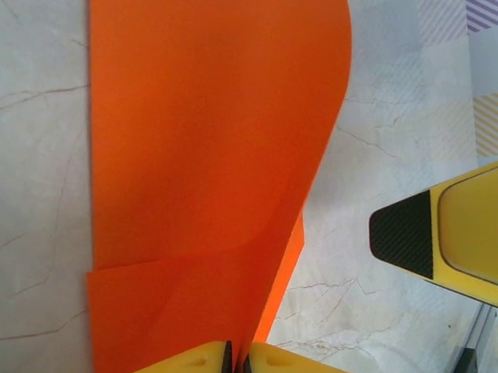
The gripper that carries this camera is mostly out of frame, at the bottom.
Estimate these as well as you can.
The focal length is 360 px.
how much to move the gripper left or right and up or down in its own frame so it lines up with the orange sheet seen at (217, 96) left: 0.3 in; up: 2.2 in
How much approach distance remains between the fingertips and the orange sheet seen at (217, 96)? 2.5 in
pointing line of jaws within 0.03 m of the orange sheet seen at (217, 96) no
